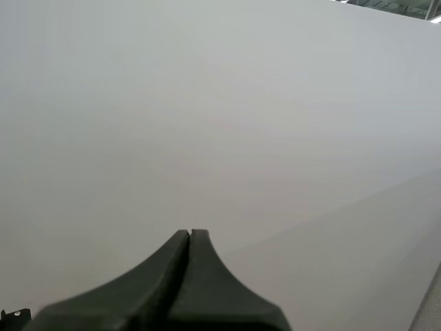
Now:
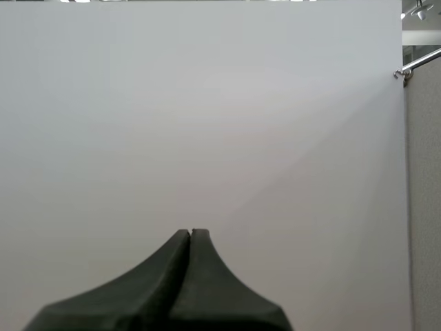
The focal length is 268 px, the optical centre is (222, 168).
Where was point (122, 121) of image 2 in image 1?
[133, 122]
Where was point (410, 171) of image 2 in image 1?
out of view
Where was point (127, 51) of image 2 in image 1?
[153, 34]
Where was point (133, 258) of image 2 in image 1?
[123, 266]
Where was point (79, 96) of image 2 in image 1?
[86, 80]
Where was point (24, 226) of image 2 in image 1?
[15, 209]
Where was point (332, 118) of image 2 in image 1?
[384, 177]
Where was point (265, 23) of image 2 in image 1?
[344, 35]
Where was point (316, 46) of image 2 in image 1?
[400, 83]
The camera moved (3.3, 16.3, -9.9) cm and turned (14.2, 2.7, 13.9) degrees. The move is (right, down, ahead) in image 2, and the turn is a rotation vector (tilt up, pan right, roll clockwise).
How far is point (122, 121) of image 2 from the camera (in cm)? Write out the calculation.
In image 1: (133, 122)
Lens distortion: small
With the camera's turn undone = (133, 122) rotated by (-14.2, -2.7, -13.9) degrees = (118, 213)
Disparity in y = 213 - 121 = 92 px
Pixels from centre = 213 - 168 = 45 px
Depth = (focal length · move down - pixels from centre · move ahead) / disparity = (268 · 16.3 - 45 · (-9.9)) / 92 = (4368.4 - (-445.5)) / 92 = 4813.9 / 92 = 52.3 cm
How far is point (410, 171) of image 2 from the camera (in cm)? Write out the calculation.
In image 1: out of view, so can't triangulate
Depth by eye ≈ 55.3 cm
